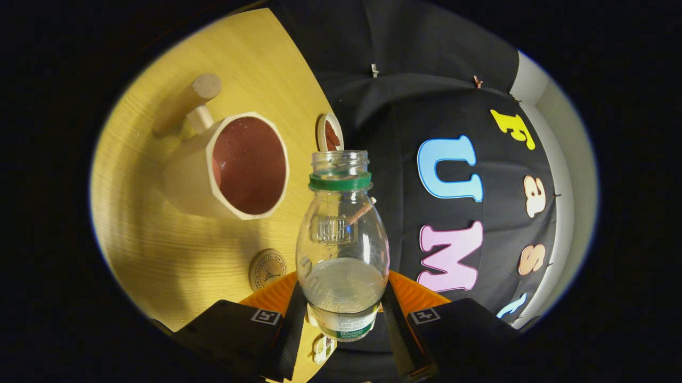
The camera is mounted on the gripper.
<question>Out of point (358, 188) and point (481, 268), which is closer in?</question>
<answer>point (358, 188)</answer>
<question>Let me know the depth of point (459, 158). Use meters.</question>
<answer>0.62</answer>
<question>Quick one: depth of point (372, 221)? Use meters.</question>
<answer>0.10</answer>
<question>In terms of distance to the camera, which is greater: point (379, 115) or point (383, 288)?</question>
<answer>point (379, 115)</answer>
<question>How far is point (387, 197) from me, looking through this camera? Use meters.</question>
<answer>0.65</answer>
